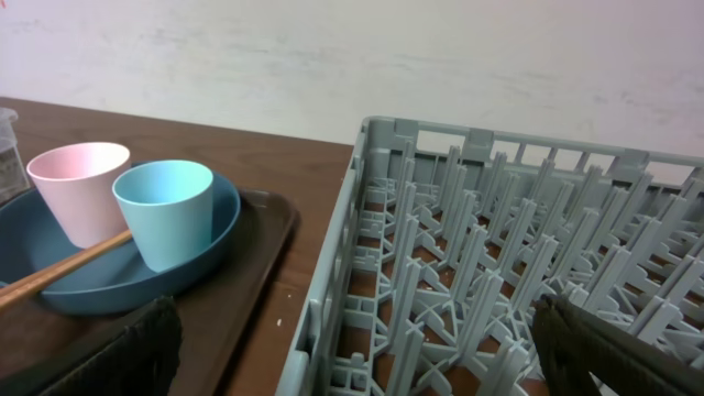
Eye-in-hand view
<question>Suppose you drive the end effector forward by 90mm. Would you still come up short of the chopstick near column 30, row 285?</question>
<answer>yes</answer>
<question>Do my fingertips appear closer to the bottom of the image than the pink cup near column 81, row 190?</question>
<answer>yes</answer>
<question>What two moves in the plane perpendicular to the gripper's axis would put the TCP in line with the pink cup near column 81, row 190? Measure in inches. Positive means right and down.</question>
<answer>(-8.7, 1.8)</answer>
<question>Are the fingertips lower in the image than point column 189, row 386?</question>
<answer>no</answer>
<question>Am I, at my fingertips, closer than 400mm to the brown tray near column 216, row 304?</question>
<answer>yes</answer>
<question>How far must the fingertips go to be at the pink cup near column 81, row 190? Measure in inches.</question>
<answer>11.7</answer>
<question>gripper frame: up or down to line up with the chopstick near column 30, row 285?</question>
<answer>down</answer>
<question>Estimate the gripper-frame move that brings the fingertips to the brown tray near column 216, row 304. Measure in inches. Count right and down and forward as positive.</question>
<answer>(-4.5, 5.4, 6.5)</answer>
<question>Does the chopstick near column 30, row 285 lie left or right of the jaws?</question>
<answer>left</answer>
